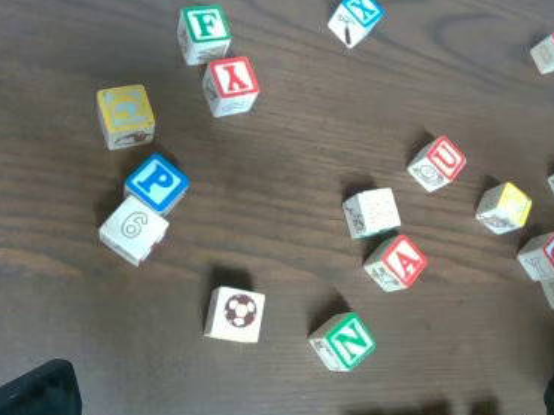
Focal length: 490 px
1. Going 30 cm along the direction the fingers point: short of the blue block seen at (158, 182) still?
no
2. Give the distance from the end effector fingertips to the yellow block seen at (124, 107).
Around 26.8 cm to the yellow block seen at (124, 107).
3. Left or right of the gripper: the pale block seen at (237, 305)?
Left for the pale block seen at (237, 305).
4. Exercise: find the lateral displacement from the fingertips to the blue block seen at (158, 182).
9.5 cm to the left, approximately.
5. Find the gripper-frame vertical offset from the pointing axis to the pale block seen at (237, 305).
The up/down move of the end effector in its own frame that lines it up with the pale block seen at (237, 305) is 11.1 cm down.
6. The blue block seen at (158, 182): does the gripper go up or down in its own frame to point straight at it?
To aim directly at the blue block seen at (158, 182), the end effector must shift, in its own frame, down.
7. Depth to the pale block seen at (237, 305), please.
About 30.5 cm.
